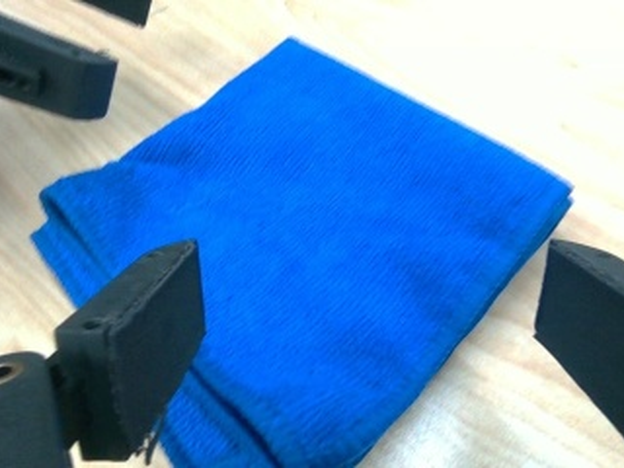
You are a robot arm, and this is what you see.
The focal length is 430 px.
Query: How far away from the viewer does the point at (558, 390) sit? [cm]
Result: 12.6
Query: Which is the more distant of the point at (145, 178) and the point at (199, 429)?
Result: point at (145, 178)
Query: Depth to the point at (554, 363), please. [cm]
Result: 13.1
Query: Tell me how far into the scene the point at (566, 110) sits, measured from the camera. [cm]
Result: 20.0
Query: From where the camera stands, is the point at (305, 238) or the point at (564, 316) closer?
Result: point at (564, 316)
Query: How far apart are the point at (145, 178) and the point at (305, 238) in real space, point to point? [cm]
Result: 7.2
